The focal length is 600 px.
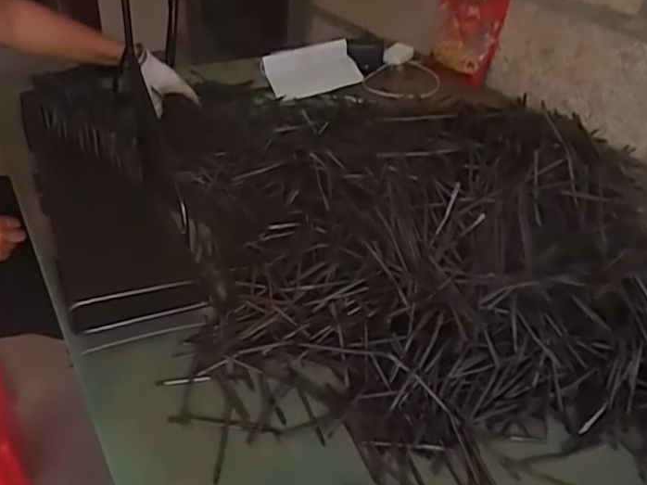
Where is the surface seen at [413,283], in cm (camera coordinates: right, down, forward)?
(9.1, 4.2, 61.5)

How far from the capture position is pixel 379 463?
22.22 inches

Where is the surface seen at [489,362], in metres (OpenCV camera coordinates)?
(0.170, 0.123, 0.621)

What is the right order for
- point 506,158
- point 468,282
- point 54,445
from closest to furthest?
point 468,282 → point 506,158 → point 54,445

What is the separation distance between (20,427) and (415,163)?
3.812 ft

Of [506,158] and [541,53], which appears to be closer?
[506,158]

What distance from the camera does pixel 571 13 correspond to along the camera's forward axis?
113.7 cm

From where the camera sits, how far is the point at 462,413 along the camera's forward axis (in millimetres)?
610

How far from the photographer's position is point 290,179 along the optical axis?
0.833 metres

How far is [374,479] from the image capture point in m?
0.547

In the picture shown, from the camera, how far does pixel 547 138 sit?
675 millimetres

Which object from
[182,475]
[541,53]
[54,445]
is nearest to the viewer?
[182,475]

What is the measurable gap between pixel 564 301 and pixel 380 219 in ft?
0.680

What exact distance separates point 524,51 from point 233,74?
0.591 m

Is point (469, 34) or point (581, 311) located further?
point (469, 34)

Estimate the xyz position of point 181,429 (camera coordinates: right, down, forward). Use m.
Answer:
(-0.141, 0.185, 0.574)

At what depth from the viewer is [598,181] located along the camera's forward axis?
654mm

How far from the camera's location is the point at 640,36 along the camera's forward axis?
1072 millimetres

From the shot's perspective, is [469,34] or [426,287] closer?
[426,287]

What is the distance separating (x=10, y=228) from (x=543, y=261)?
75.2 cm

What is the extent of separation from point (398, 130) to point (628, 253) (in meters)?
0.274

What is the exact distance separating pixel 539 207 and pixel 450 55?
0.777 meters

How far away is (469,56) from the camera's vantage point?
52.36 inches
